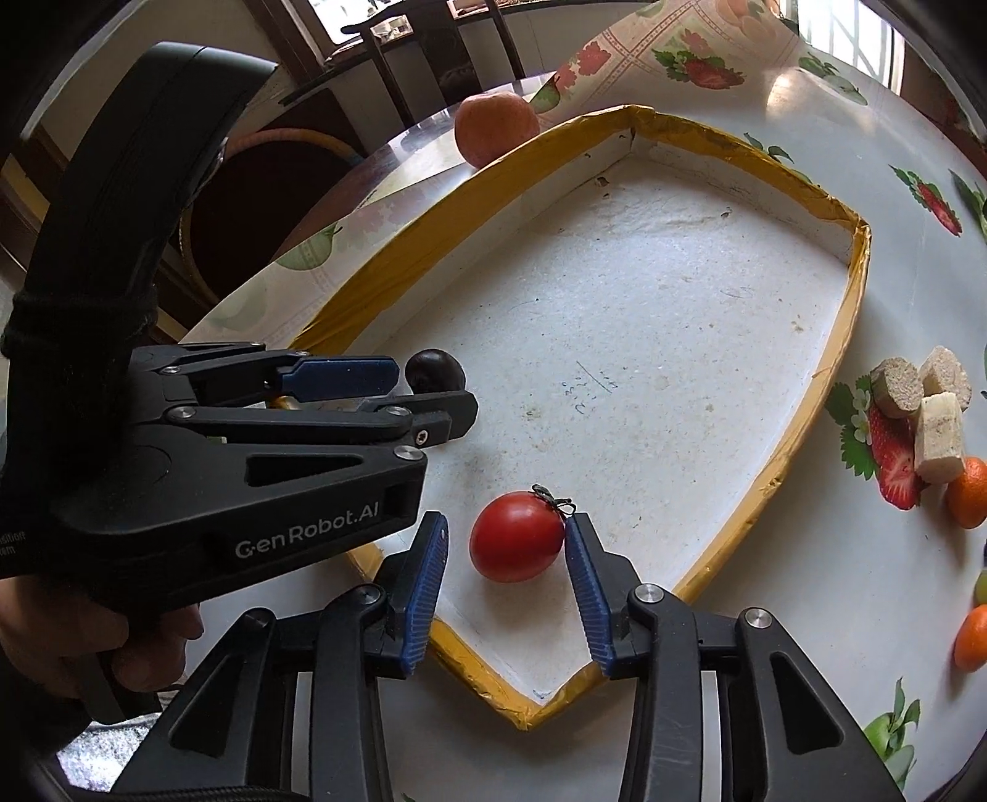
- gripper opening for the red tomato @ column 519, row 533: 3.2 centimeters
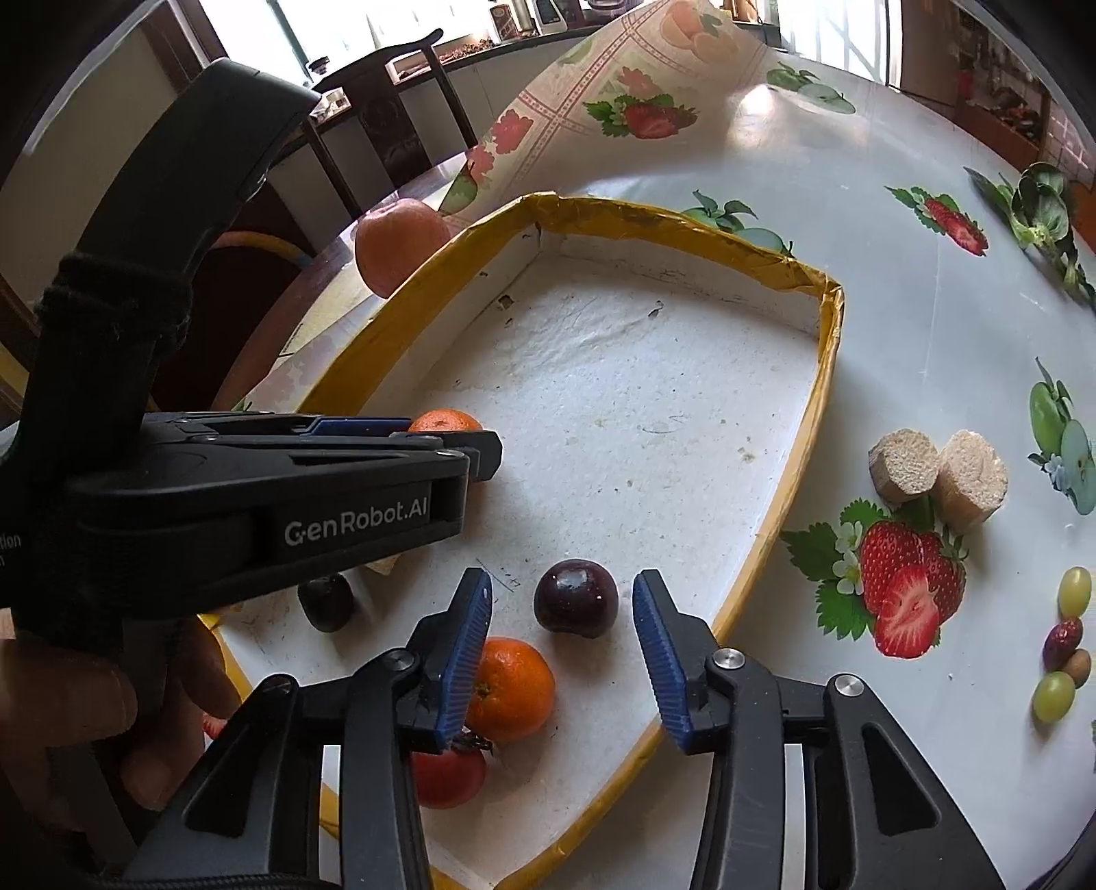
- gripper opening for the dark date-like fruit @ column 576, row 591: 2.8 centimeters
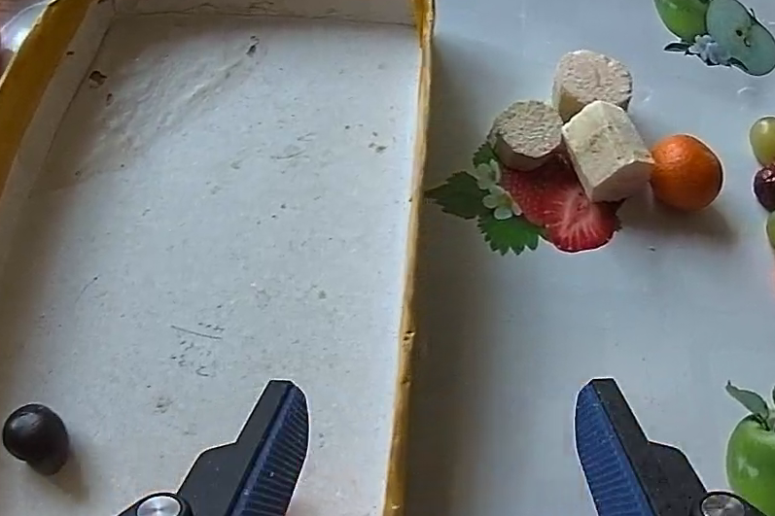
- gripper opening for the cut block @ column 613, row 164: 3.2 centimeters
